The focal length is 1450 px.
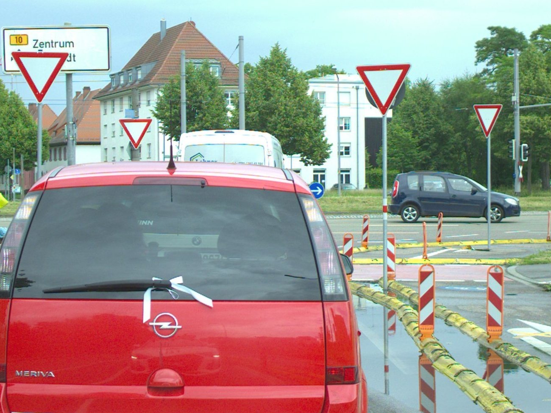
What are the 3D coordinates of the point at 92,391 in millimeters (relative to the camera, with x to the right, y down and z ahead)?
(-707, 711, 5596)

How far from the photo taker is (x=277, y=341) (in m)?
5.67

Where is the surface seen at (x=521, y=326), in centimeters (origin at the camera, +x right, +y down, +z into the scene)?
(271, 132, 1602)

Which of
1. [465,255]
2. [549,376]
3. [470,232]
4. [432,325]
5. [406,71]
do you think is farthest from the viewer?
[470,232]

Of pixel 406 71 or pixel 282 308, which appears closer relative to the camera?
pixel 282 308

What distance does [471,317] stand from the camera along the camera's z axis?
53.3 ft

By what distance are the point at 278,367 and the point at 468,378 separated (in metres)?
5.74

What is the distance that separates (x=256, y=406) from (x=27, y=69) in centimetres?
1964

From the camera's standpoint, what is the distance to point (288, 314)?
223 inches

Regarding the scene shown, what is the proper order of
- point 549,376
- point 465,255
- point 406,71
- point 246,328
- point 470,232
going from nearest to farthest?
1. point 246,328
2. point 549,376
3. point 406,71
4. point 465,255
5. point 470,232

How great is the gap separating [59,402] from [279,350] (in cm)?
87

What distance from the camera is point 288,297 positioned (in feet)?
18.6

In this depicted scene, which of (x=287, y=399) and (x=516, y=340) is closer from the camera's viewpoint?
(x=287, y=399)

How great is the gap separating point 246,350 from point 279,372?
153mm

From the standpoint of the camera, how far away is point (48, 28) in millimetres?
24696

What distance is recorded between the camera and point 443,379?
44.6 ft

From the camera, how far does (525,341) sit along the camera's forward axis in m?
14.5

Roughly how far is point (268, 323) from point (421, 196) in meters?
40.6

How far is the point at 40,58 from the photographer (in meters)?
20.7

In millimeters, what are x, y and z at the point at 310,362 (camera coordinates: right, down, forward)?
(138, 605, 5671)

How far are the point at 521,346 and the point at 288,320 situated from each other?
7.89m

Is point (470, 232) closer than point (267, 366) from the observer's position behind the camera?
No

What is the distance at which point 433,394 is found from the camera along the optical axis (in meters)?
13.8
